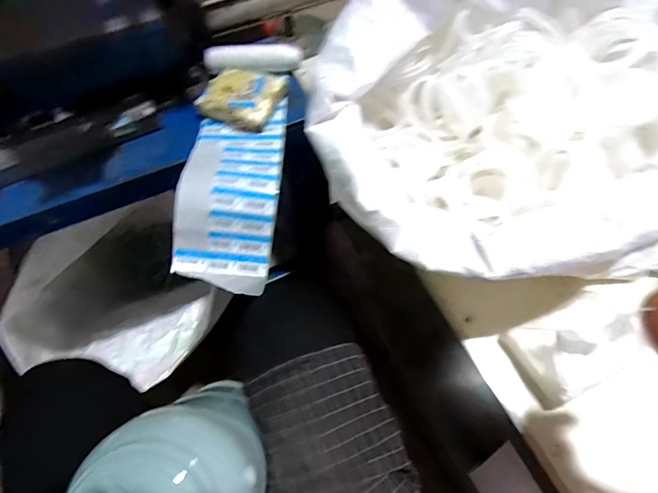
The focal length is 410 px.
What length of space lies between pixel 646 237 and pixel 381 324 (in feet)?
2.376

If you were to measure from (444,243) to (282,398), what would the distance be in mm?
230

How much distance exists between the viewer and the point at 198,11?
0.564 meters

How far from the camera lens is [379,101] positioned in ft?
1.572

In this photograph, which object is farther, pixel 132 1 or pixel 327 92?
pixel 132 1

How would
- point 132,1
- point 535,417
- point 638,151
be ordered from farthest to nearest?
point 132,1 > point 535,417 > point 638,151

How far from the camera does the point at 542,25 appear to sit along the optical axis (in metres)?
0.394

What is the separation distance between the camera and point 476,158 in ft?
1.297

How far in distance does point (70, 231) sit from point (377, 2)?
650mm

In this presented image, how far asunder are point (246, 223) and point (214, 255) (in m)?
0.056

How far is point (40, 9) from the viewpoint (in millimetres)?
538

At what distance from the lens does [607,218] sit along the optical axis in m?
0.332

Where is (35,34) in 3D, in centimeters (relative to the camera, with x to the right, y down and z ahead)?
(-38.8, -28.1, 55.1)

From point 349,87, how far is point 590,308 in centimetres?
34.8

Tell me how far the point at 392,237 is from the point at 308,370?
171 mm

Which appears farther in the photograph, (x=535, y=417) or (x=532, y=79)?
(x=535, y=417)

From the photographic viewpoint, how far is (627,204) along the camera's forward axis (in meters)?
0.327

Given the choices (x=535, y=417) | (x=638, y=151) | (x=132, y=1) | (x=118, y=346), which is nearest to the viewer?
(x=638, y=151)

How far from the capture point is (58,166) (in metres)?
0.541

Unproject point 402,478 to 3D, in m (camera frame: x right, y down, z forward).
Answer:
(0.077, 0.243, 0.426)

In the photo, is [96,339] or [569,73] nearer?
[569,73]

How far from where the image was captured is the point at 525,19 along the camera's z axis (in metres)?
0.394

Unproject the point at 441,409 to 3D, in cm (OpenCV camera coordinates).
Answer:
(26.1, 37.8, 94.0)
